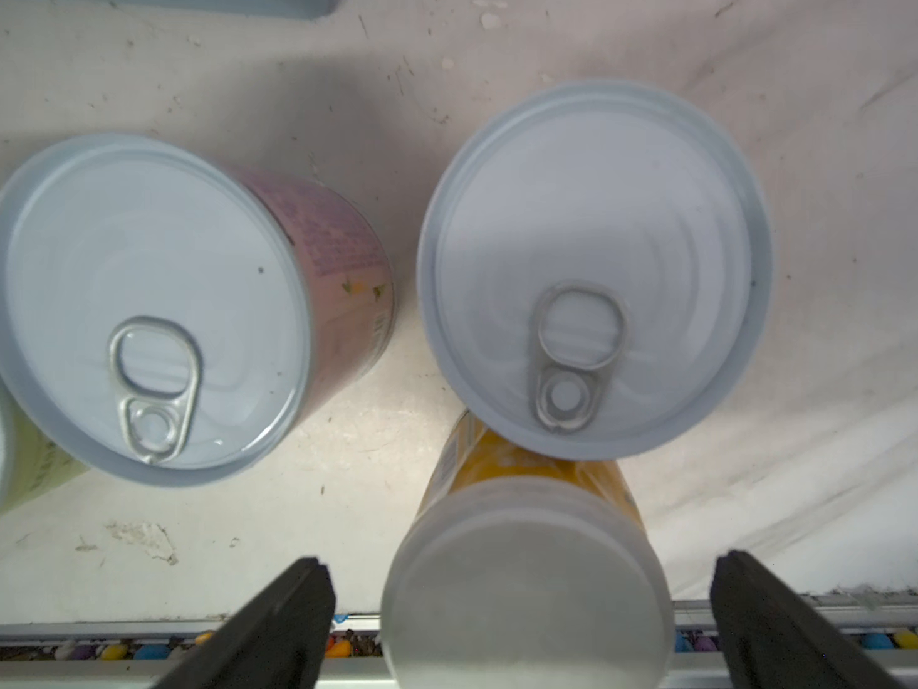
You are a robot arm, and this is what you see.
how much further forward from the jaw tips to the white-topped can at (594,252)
~0.03 m.

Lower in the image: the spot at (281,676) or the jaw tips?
The spot at (281,676).

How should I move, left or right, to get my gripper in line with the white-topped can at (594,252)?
Right.

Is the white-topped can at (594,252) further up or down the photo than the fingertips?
Up.

